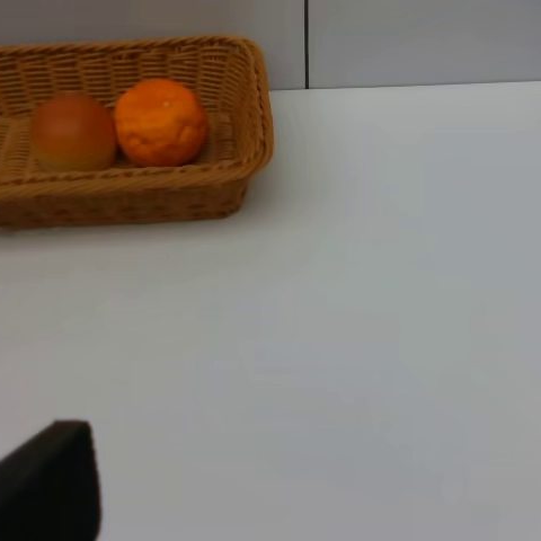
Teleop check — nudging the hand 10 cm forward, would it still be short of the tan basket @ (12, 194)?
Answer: yes
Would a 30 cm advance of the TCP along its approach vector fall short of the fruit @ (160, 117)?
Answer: yes
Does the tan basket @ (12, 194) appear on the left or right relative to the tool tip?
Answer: left
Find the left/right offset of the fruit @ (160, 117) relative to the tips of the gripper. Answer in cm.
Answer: 12.8 left
